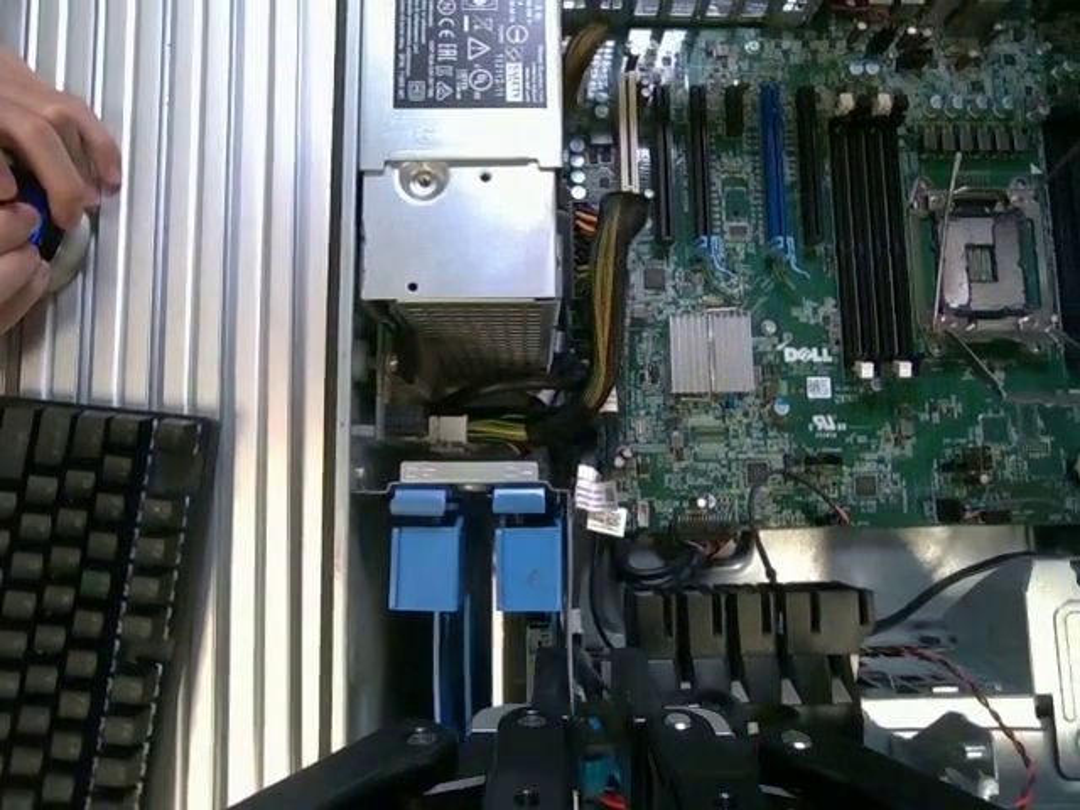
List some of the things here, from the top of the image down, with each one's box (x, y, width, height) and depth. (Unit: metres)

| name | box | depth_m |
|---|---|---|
| green motherboard | [572, 20, 508, 508] | 0.361 |
| silver heat sink | [668, 309, 88, 86] | 0.346 |
| black keyboard | [0, 398, 214, 412] | 0.325 |

